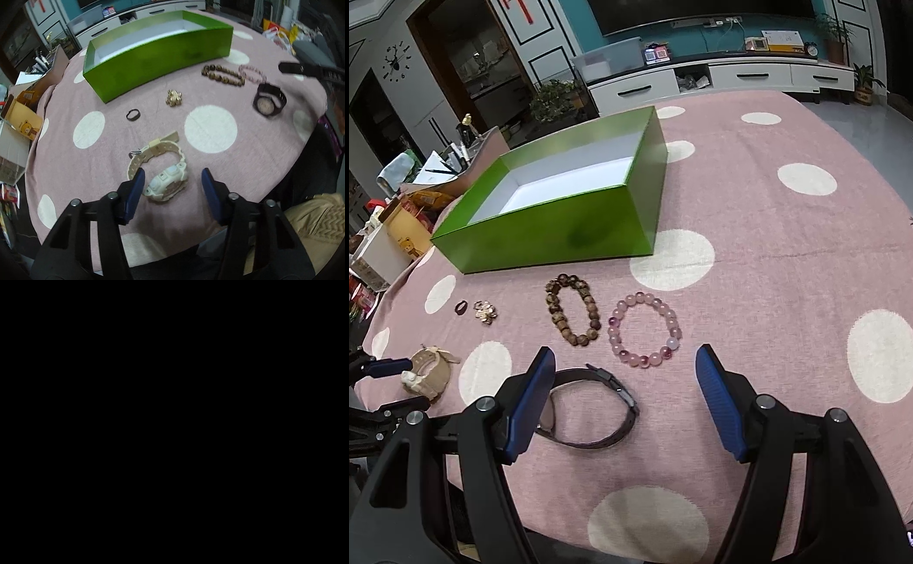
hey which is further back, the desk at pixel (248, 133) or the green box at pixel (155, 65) The green box.
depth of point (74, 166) Approx. 0.16 m.
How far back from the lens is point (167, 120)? Approx. 0.18 m.
